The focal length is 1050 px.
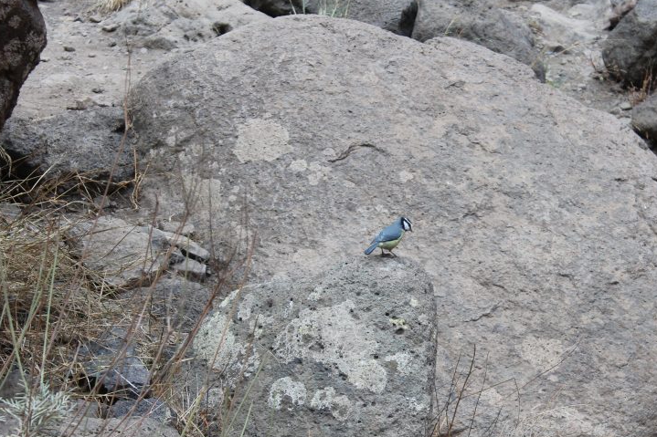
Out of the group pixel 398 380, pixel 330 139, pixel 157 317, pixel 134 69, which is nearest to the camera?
pixel 398 380

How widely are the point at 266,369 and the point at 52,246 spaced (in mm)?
1000

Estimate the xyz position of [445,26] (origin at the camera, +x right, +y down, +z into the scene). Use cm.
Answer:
(70, -115, 634)

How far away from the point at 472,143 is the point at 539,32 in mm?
3355

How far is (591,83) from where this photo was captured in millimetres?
7067

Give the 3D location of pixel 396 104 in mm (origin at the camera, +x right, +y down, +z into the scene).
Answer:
(293, -494, 4568)

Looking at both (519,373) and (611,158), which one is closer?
(519,373)

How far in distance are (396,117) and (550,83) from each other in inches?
111

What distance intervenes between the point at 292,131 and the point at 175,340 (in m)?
1.56

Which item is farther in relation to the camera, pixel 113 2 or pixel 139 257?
pixel 113 2

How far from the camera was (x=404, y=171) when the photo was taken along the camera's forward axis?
14.1 feet

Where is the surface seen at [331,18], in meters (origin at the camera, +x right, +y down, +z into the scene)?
(0.01, -0.94, 4.97)

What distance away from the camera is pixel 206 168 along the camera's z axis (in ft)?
14.3

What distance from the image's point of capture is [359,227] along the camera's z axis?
4112mm

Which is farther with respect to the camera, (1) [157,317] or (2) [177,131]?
(2) [177,131]

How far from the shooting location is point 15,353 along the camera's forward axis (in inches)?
84.8

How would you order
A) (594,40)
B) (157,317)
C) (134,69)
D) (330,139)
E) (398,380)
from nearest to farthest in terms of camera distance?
(398,380) → (157,317) → (330,139) → (134,69) → (594,40)

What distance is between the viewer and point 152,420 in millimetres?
2657

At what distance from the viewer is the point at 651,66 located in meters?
6.80

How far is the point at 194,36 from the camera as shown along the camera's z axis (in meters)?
6.07

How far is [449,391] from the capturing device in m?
3.61

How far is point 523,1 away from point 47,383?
19.7 feet

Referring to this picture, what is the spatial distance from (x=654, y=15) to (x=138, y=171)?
3.87m
